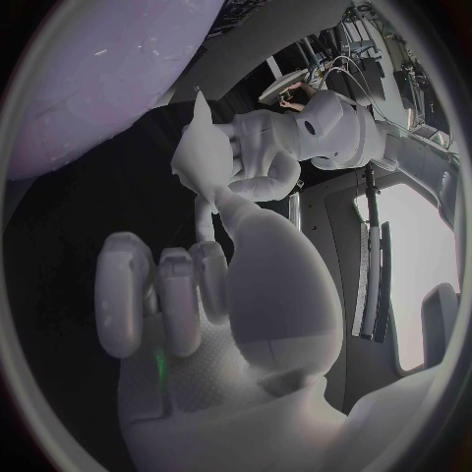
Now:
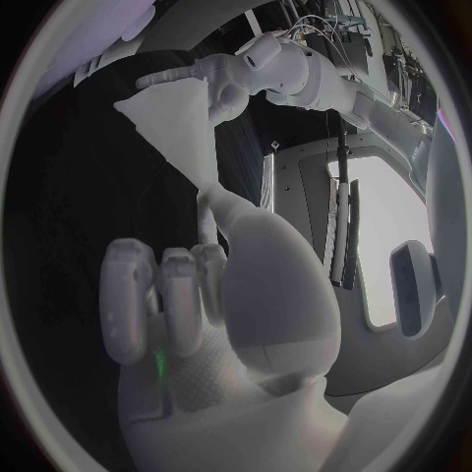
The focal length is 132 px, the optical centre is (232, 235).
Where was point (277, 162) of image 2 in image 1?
[303, 201]
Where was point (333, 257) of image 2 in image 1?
[366, 306]
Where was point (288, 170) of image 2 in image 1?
[315, 209]
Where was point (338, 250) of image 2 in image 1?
[370, 298]
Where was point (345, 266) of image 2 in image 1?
[377, 317]
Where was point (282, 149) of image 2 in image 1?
[307, 187]
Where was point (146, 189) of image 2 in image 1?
[176, 231]
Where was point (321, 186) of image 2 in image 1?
[349, 223]
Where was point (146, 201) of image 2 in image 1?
[176, 243]
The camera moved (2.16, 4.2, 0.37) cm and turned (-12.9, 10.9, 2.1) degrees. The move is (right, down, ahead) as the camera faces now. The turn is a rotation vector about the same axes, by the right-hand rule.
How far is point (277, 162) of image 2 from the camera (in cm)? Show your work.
Match in image 1: (303, 201)
Lens distortion: too large to triangulate
Depth by eye ≈ 244.7 cm
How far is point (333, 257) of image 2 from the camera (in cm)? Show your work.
Match in image 1: (366, 306)
Lens distortion: too large to triangulate
Depth by eye ≈ 41.7 cm
